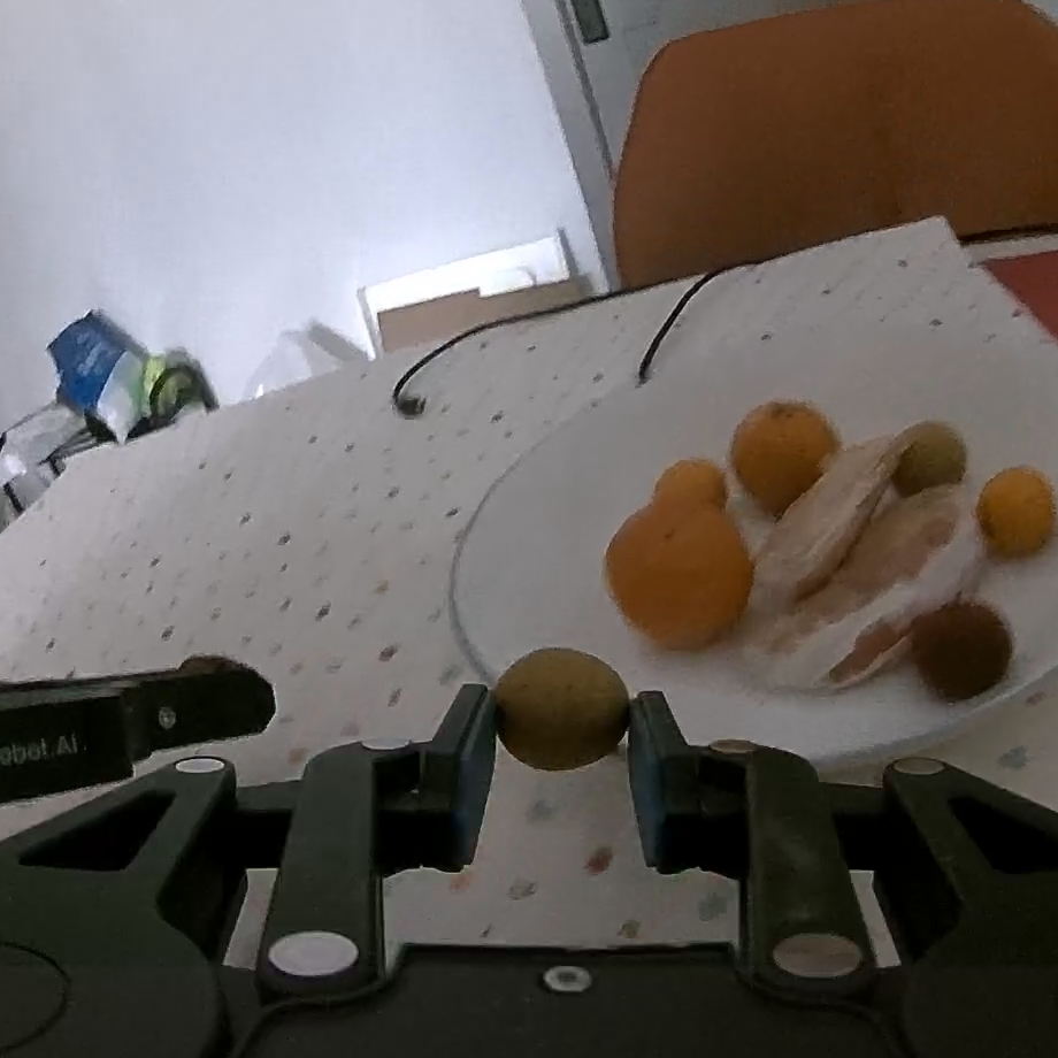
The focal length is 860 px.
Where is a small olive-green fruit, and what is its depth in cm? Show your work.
Pixel: (560, 706)
Edges: (561, 648), (561, 771)
Size in the image = 771 - 648 = 123 px
True size ~ 2.0 cm
Distance = focal length * true size / size in the image = 860 * 2.0 / 123 = 14.0 cm
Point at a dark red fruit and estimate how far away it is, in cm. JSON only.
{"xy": [959, 649], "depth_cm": 19.4}
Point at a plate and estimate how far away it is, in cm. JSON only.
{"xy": [508, 537], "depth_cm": 28.2}
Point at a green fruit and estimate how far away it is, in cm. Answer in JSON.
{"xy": [930, 457], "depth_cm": 26.5}
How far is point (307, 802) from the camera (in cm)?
8.2
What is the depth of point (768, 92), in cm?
67.1
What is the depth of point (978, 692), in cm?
19.2
